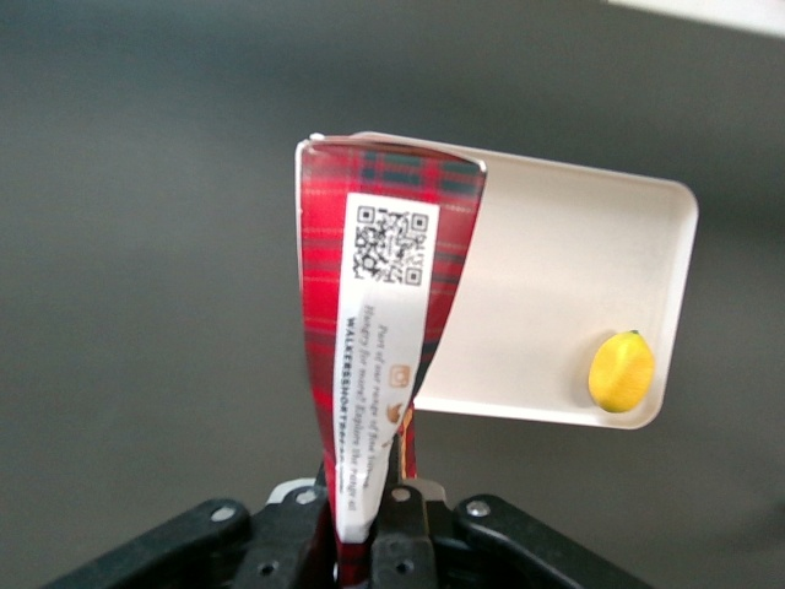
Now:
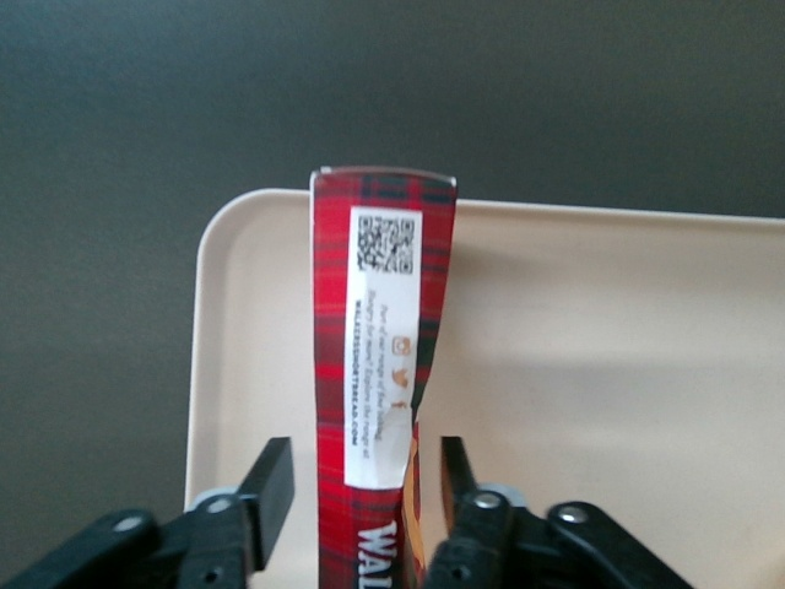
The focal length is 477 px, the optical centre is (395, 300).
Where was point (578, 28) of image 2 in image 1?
[528, 61]
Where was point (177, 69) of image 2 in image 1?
[324, 63]
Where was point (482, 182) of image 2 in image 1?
[471, 137]
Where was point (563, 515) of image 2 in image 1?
on the gripper
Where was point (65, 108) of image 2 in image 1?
[267, 79]
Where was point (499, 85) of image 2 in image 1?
[485, 87]
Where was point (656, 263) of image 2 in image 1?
[552, 187]
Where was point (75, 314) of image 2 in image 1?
[267, 184]
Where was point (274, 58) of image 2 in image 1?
[372, 62]
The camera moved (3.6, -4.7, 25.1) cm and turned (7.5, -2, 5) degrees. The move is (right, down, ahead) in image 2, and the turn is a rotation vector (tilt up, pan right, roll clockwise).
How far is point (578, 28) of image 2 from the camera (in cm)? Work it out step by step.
Same point in image 1: (528, 61)
Lens distortion: small
Without the rotation = (528, 61) rotated by (-7.5, 2, -5) degrees = (520, 122)
Disparity in y = 122 − 28 = 94 px
Pixels from centre = 122 − 300 = -178 px
Depth = (focal length × move down − pixels from centre × move ahead) / disparity = (477 × (-4.7) − (-178) × 25.1) / 94 = (-2241.9 − (-4467.8)) / 94 = 2225.9 / 94 = 23.7 cm
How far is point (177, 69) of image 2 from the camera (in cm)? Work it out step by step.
Same point in image 1: (324, 63)
Lens distortion: small
Without the rotation = (324, 63) rotated by (-7.5, 2, -5) degrees = (328, 143)
Disparity in x = 328 − 177 = 151 px
Pixels from centre = 328 − 395 = -67 px
Depth = (focal length × move right − pixels from centre × move ahead) / disparity = (477 × 3.6 − (-67) × 25.1) / 151 = (1717.2 − (-1681.7)) / 151 = 3398.9 / 151 = 22.5 cm
